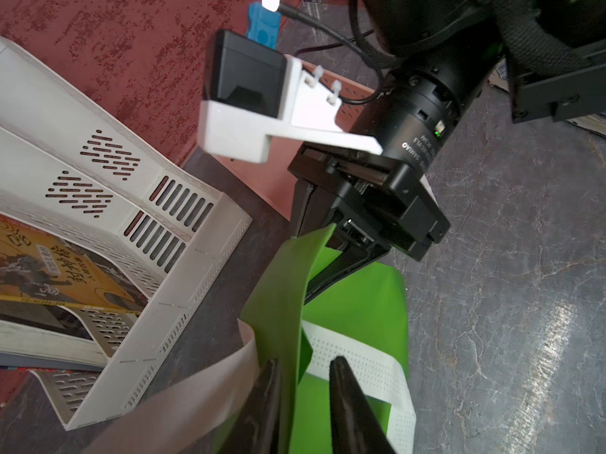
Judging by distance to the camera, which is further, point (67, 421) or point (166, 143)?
point (166, 143)

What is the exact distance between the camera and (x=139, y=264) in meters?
0.435

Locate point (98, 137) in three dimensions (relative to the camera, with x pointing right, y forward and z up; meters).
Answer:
(-0.341, 0.428, 0.140)

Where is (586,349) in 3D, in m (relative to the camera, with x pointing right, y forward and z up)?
(0.296, 0.263, -0.119)

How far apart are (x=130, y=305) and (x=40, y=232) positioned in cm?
14.6

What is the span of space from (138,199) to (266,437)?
56.5 centimetres

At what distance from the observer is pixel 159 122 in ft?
1.653

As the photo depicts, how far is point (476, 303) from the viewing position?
1.001 ft

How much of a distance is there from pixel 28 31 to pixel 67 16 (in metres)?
0.051

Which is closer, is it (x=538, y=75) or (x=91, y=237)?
(x=538, y=75)

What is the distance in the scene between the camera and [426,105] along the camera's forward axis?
0.480 feet

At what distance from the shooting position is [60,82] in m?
0.355

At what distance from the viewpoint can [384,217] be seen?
0.504ft

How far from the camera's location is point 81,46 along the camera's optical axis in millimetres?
373

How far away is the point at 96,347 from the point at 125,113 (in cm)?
36.2

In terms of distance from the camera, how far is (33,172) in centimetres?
38.1

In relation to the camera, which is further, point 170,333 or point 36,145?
point 170,333

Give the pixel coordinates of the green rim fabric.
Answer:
[283, 314]
